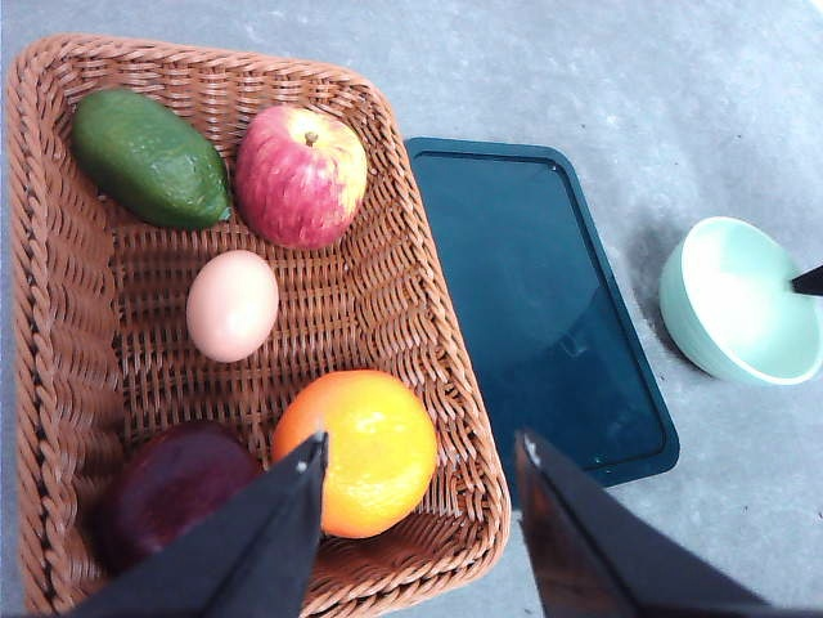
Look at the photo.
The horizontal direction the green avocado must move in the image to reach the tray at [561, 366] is right.
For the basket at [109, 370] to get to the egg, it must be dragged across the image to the right.
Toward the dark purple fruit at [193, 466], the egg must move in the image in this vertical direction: down.
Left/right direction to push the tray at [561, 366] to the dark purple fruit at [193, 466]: left.
